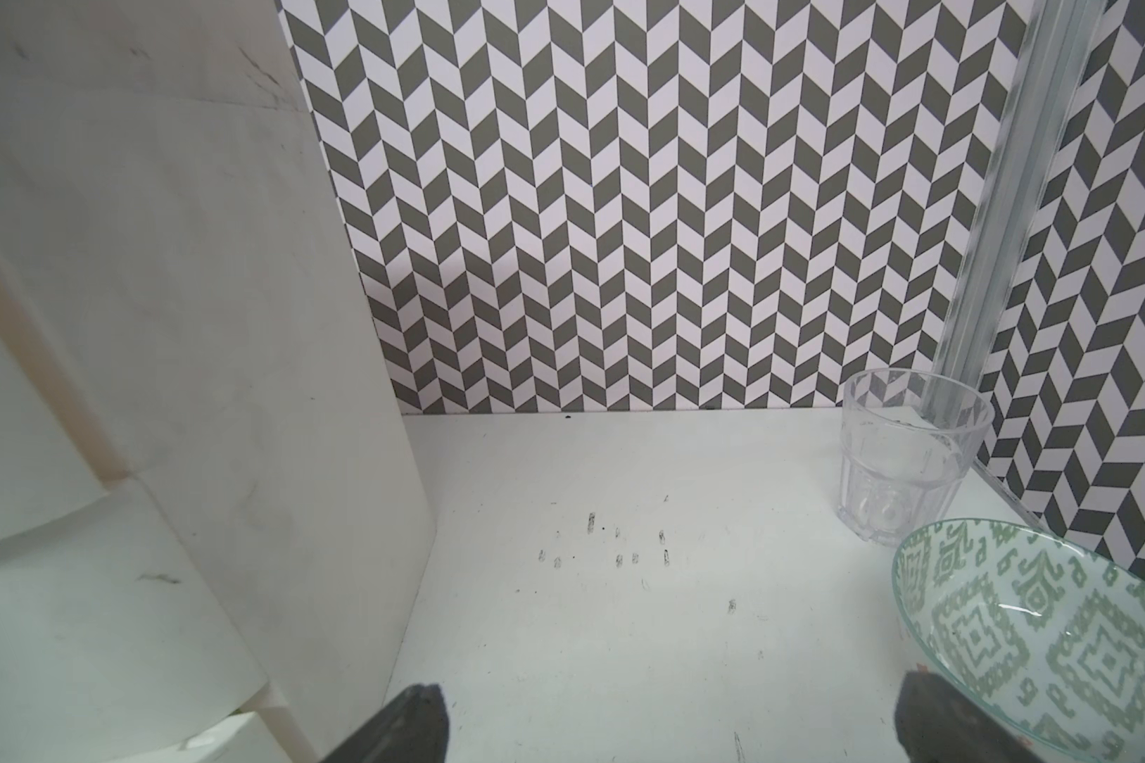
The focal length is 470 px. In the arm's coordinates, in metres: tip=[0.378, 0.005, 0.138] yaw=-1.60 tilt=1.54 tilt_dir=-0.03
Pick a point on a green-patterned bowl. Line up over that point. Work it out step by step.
Green-patterned bowl: pixel (1068, 648)
Going straight down, the gripper lands: below the image
Offset right in the image: about 0.201 m
Offset up in the image: about 0.090 m
Image right, in the arm's axes = (cos(yaw), sin(yaw)) = (cos(-1.60), sin(-1.60)) = (-0.029, -1.000)
Image up, in the arm's axes = (-sin(yaw), cos(yaw)) = (1.000, -0.029)
Move = offset right * image right + offset up * image up = 0.201 * (-0.029, -1.000) + 0.090 * (1.000, -0.029) = (0.084, -0.204) m
New position = tip + move = (0.378, 0.005) + (0.084, -0.204) = (0.462, -0.199) m
Length of the move = sqrt(0.084^2 + (-0.204)^2) = 0.221 m
Lined up already (within 0.02 m)? 0.221 >= 0.02, so no
